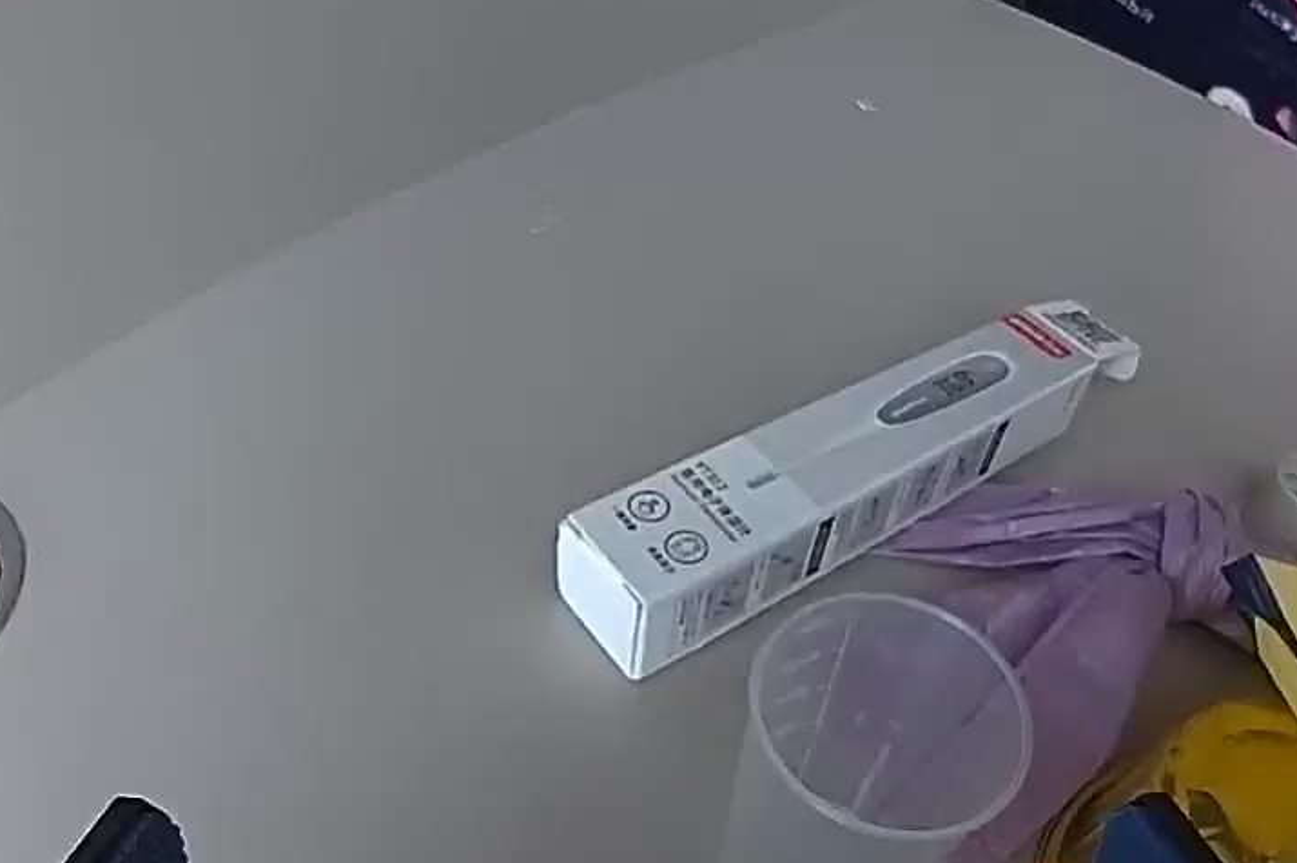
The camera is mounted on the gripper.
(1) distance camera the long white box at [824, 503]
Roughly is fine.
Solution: It's about 224 mm away.
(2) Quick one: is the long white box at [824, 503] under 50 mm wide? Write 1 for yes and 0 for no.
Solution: 1
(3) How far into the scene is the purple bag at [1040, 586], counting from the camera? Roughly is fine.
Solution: Looks like 240 mm.
